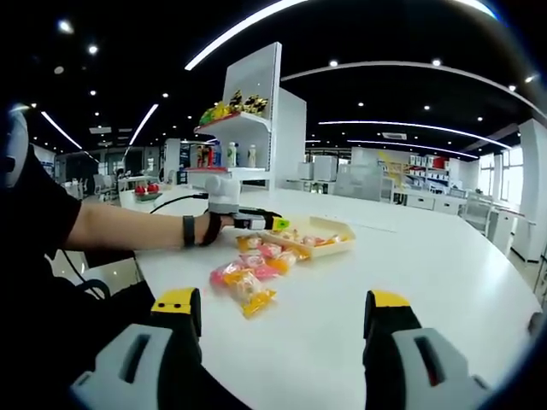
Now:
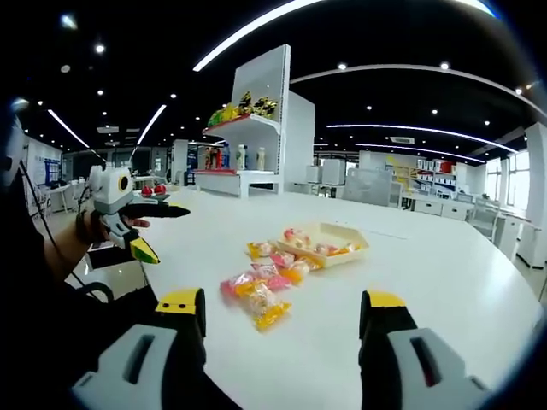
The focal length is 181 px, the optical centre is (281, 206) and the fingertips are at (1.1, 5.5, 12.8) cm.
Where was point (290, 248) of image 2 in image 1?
[277, 240]
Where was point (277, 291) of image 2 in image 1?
[264, 280]
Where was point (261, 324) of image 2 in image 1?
[247, 310]
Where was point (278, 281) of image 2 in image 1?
[265, 271]
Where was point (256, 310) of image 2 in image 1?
[243, 297]
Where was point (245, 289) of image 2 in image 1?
[233, 278]
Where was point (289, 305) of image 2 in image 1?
[274, 292]
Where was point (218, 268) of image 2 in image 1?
[209, 262]
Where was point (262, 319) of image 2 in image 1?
[249, 305]
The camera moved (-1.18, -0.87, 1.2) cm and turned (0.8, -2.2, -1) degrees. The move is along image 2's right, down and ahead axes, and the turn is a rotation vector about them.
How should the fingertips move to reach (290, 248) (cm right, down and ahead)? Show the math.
Match in image 1: (277, 240)
Lens distortion: small
Corrected for the turn = (277, 240) rotated by (-0.8, 2.2, 1) degrees = (283, 243)
Parallax in x = 283 - 290 = -7 px, too small to triangulate
Depth ≈ 34.6 cm
Right of the camera ≈ 1.7 cm
Down from the camera ≈ 8.3 cm
Offset = (right, down, depth) - fingertips = (1.7, 8.3, 34.6) - (1.1, 5.5, 12.8) = (0.6, 2.8, 21.8) cm
If I closed now, would that point be between the fingertips? no
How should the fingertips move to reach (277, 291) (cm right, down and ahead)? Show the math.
Match in image 1: (264, 280)
Lens distortion: small
Corrected for the turn = (264, 280) rotated by (-0.8, 2.2, 1) degrees = (270, 282)
Parallax in y = 282 - 291 = -9 px, too small to triangulate
Depth ≈ 25.0 cm
Right of the camera ≈ -0.6 cm
Down from the camera ≈ 12.8 cm
Offset = (right, down, depth) - fingertips = (-0.6, 12.8, 25.0) - (1.1, 5.5, 12.8) = (-1.7, 7.3, 12.2) cm
If I closed now, would that point be between the fingertips? no
